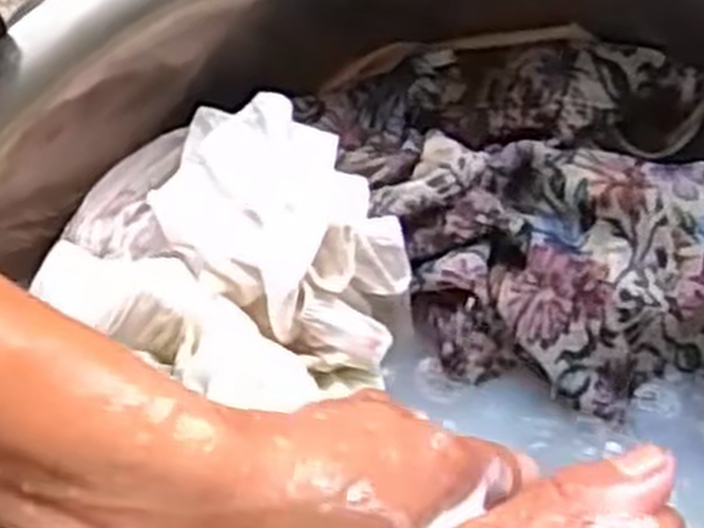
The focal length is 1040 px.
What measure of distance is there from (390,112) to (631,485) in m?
0.311

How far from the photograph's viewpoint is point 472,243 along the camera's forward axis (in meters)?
0.532

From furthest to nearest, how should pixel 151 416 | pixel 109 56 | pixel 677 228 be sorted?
pixel 677 228, pixel 109 56, pixel 151 416

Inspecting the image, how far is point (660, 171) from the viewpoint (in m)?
0.532

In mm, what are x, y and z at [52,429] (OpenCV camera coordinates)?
(-71, 39, 243)

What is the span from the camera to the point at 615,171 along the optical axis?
536mm

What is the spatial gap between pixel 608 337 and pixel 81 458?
34.3cm

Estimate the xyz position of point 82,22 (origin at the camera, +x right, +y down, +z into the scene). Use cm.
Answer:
(-12.0, -10.8, 45.6)

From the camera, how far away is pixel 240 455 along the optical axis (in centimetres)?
25.5

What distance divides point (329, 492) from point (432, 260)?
0.279 m

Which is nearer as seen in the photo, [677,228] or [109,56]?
[109,56]

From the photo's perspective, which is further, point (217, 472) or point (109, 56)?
point (109, 56)

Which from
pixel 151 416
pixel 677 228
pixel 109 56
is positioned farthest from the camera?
pixel 677 228

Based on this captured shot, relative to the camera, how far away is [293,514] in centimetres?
25.8

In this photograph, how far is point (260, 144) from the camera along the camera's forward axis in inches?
19.64

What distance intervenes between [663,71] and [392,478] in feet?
1.160

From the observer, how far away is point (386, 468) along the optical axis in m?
0.274

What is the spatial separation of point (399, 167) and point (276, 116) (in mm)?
69

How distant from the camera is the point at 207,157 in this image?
1.634ft

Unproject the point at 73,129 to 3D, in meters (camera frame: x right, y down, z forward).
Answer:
(-0.146, -0.070, 0.536)

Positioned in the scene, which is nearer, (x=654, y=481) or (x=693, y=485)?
(x=654, y=481)

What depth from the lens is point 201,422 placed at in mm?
256

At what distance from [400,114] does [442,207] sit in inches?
2.28
